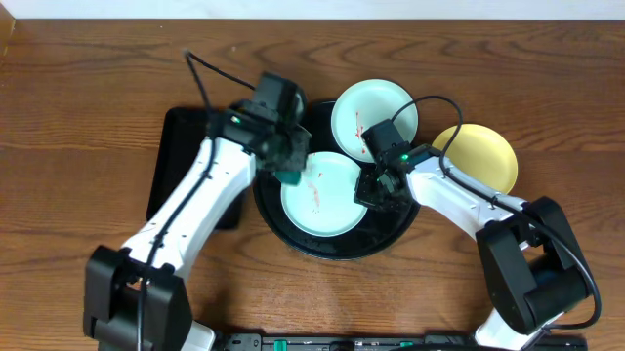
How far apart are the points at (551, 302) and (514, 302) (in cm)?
3.8
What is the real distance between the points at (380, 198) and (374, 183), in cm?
2.9
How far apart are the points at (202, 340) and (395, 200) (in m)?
0.391
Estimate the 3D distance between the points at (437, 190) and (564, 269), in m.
0.174
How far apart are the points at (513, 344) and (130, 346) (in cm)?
46.5
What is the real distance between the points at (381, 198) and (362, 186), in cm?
4.3
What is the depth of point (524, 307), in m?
0.459
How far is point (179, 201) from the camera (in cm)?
47.3
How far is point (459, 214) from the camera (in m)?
0.549
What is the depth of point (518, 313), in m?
0.467
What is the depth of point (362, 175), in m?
0.831
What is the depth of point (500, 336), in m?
0.602
